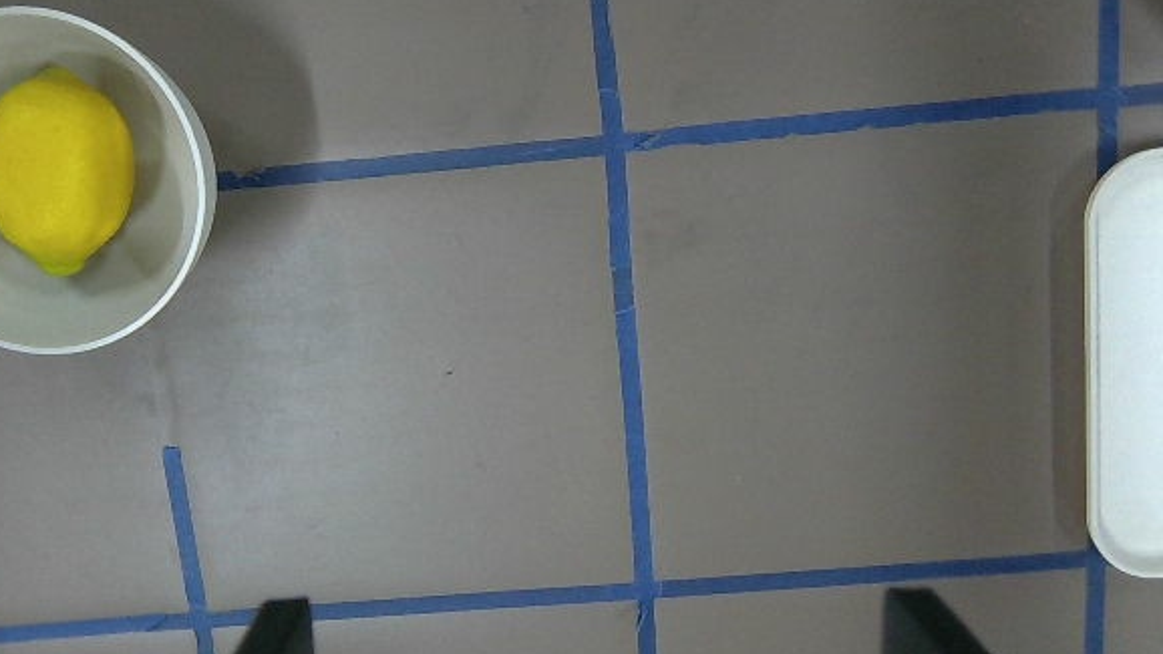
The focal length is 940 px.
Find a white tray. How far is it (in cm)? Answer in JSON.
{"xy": [1125, 208], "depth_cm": 45.1}
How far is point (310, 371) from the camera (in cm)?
48.7
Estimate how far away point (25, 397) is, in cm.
49.8
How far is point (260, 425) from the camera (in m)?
0.494
